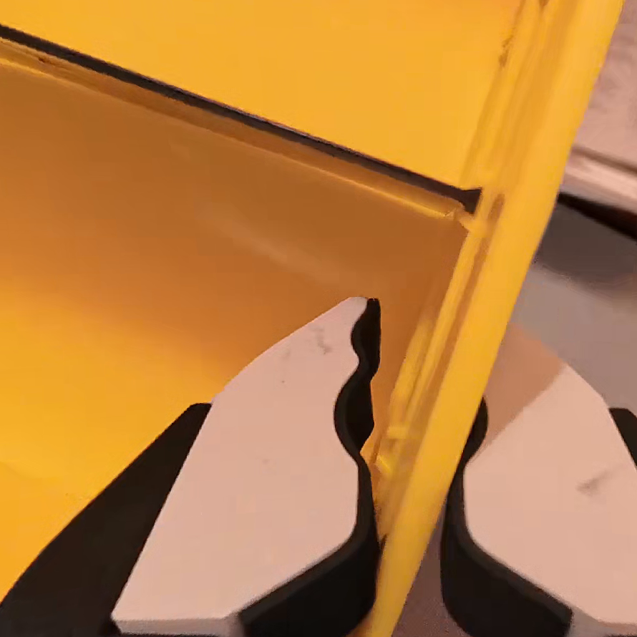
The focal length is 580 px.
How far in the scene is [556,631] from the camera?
2.35 inches

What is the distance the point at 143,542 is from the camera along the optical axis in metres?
0.075

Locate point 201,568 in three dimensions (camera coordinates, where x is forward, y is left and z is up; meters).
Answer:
(0.071, 0.013, -0.030)

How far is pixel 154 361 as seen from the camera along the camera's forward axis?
0.657ft

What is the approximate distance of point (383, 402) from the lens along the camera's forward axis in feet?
0.576

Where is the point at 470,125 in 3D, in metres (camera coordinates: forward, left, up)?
(0.161, -0.044, 0.054)

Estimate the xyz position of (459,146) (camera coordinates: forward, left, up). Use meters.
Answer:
(0.162, -0.041, 0.049)

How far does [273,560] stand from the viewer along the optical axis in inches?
2.76

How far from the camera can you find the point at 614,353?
395mm

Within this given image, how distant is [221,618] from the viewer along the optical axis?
6.4cm

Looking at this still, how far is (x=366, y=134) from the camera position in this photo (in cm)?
16.9

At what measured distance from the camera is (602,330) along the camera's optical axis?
0.404 m
